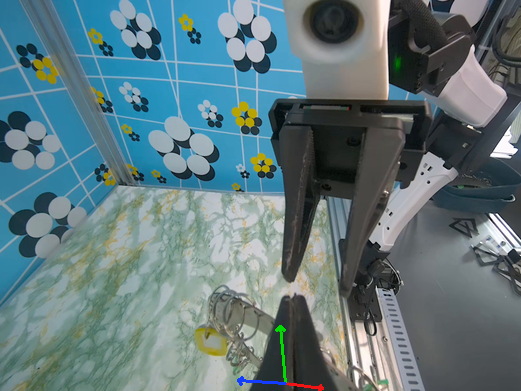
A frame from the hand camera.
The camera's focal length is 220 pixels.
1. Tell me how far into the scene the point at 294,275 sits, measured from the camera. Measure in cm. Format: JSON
{"answer_cm": 12.3}
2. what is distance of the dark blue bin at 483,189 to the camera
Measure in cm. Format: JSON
{"answer_cm": 57.9}
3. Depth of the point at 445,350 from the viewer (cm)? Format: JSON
{"answer_cm": 41.5}
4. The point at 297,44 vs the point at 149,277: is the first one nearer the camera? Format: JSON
{"answer": true}
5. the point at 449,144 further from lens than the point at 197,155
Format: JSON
{"answer": false}
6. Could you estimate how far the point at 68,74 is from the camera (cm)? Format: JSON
{"answer_cm": 60.9}
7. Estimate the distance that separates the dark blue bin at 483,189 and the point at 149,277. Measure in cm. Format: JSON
{"answer_cm": 96.0}
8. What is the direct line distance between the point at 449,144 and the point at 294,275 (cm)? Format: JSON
{"answer_cm": 37.8}
